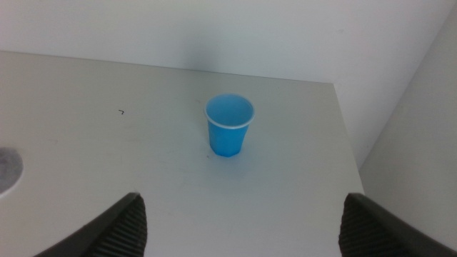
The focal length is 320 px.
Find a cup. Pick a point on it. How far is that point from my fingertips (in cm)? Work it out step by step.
Where the fingertips would meet: at (243, 217), depth ≈ 11.9 cm
Cup: at (229, 109), depth ≈ 46.5 cm
Forward = object depth - fingertip depth = 46.5 - 11.9 = 34.6 cm
Right of the fingertips ≈ 0.1 cm
Down from the fingertips ≈ -6.2 cm
Distance = √(forward² + right² + down²) = √(34.6² + 0.1² + (-6.2)²) = 35.2 cm
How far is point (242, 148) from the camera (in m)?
0.495
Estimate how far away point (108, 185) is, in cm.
43.4
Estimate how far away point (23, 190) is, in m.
0.421
